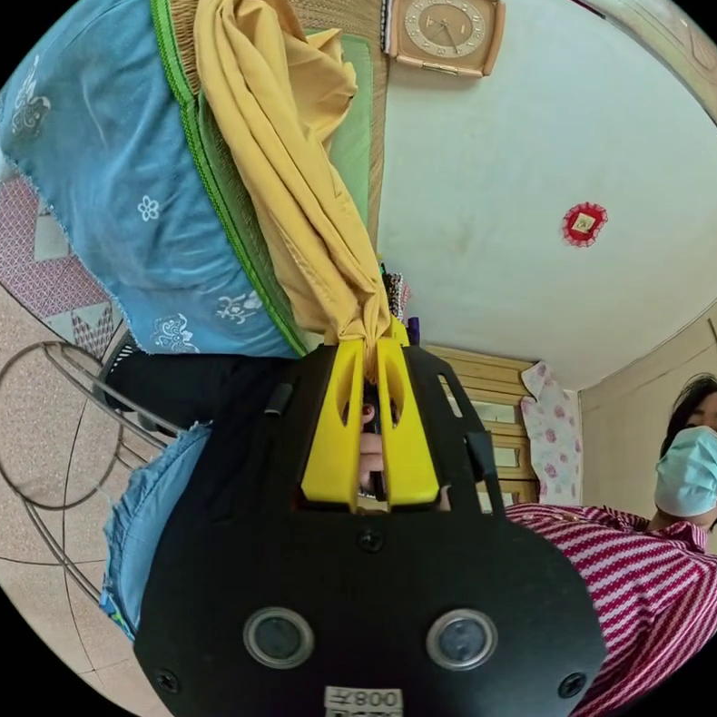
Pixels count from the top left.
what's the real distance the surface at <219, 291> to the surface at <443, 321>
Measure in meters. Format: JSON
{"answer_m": 2.30}
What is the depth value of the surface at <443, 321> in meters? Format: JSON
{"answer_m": 2.38}
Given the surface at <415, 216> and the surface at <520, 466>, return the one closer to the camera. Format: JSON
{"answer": "surface at <415, 216>"}
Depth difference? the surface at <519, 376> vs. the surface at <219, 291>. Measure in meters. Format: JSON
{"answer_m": 2.13}
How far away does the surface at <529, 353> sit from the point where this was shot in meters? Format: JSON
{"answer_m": 2.46}
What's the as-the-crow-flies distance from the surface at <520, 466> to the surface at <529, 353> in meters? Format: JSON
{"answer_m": 1.25}
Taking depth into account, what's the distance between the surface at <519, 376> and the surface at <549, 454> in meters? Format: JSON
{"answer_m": 0.92}
